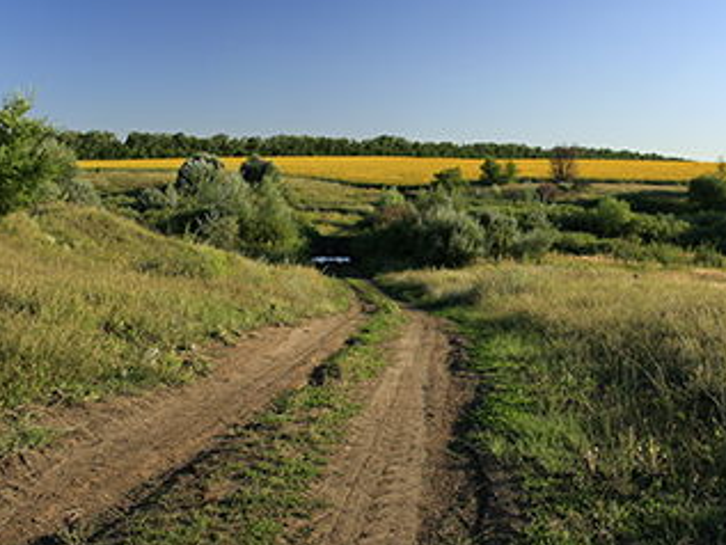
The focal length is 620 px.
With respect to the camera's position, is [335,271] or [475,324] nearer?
[475,324]

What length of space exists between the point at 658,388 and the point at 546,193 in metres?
60.5

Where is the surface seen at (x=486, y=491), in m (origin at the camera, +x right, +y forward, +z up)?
(1.04, 5.16, -1.84)

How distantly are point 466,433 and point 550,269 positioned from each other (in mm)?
20854

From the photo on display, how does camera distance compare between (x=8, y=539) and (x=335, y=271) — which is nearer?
(x=8, y=539)

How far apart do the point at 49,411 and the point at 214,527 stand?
3.10m

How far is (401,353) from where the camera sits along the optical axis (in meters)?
11.2

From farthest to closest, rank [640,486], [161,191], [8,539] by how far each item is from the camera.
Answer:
[161,191] → [640,486] → [8,539]

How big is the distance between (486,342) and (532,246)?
83.0 ft

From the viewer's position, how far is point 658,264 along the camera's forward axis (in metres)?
34.6

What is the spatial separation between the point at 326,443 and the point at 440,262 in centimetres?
2941

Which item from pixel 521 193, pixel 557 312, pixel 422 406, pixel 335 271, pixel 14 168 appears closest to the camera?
pixel 422 406

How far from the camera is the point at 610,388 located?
809 centimetres

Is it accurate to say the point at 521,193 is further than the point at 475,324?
Yes

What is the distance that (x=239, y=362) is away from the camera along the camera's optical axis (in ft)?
30.8

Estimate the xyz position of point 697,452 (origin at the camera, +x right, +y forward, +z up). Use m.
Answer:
(3.13, 5.79, -1.69)

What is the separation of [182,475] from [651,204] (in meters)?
62.4

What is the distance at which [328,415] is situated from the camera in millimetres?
6941

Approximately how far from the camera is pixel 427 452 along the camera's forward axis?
6.10 meters

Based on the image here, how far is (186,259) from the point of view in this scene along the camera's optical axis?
20.4 m

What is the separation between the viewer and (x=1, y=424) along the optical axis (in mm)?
5766

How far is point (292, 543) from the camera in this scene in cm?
408

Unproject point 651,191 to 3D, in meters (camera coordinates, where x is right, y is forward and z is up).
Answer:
(31.64, 68.63, 8.85)
